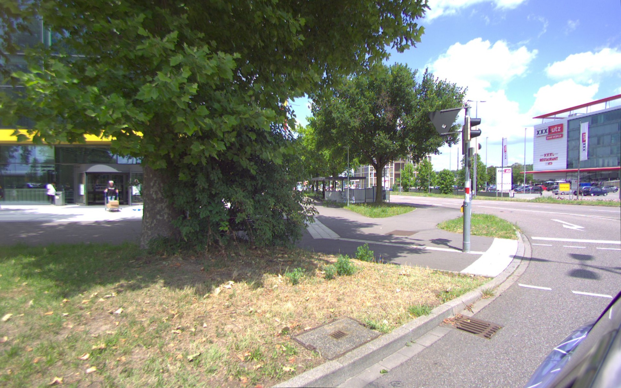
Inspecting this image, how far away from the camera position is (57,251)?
24.3 ft

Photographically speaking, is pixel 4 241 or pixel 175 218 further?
pixel 4 241

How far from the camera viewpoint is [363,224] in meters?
14.0

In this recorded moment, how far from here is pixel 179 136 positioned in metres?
5.31

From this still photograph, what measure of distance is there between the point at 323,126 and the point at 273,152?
2007 cm

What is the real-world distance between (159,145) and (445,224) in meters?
11.4

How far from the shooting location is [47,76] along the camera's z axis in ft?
10.4

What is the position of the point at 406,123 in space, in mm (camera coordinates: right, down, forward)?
(6632, -4279, 21314)

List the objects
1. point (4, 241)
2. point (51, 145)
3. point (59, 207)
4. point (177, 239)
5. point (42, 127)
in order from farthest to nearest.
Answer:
point (59, 207) → point (4, 241) → point (177, 239) → point (51, 145) → point (42, 127)

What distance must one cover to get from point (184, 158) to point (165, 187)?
1.07m

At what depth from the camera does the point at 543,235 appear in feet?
34.1

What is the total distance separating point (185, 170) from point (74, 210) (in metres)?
19.3

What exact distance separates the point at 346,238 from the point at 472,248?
3.62 m

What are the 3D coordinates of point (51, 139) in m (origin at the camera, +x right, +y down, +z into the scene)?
(-2.73, -0.52, 3.44)

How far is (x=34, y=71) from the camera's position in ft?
9.82

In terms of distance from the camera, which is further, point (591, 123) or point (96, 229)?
point (591, 123)

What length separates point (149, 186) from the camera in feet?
19.0

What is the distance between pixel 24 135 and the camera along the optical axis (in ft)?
12.1

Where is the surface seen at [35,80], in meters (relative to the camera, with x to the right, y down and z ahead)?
(-2.57, -1.00, 3.05)

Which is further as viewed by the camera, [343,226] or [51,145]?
[343,226]

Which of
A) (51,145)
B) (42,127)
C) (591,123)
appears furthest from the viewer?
(591,123)

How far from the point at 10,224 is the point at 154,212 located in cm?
1375

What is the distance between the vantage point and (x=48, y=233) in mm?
12405
